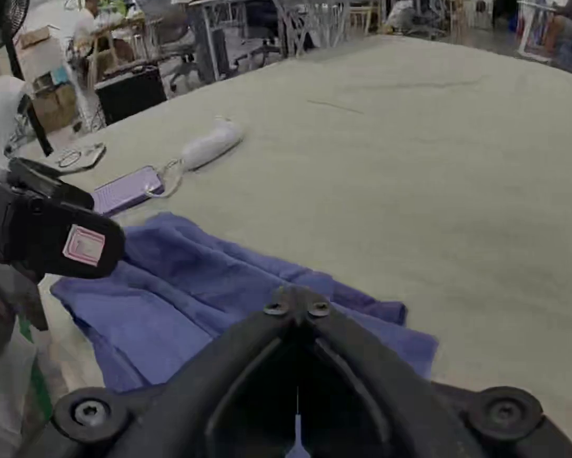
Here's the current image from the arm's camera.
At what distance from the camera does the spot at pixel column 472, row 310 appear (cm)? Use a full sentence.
The spot at pixel column 472, row 310 appears at a camera distance of 21.6 centimeters.
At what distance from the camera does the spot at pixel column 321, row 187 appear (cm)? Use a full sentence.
The spot at pixel column 321, row 187 appears at a camera distance of 35.7 centimeters.
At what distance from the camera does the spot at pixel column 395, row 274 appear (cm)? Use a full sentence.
The spot at pixel column 395, row 274 appears at a camera distance of 25.8 centimeters.
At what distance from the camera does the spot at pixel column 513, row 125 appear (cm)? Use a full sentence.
The spot at pixel column 513, row 125 appears at a camera distance of 41.5 centimeters.
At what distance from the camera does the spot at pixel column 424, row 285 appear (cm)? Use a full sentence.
The spot at pixel column 424, row 285 appears at a camera distance of 24.3 centimeters.
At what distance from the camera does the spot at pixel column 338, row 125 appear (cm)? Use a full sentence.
The spot at pixel column 338, row 125 appears at a camera distance of 47.3 centimeters.
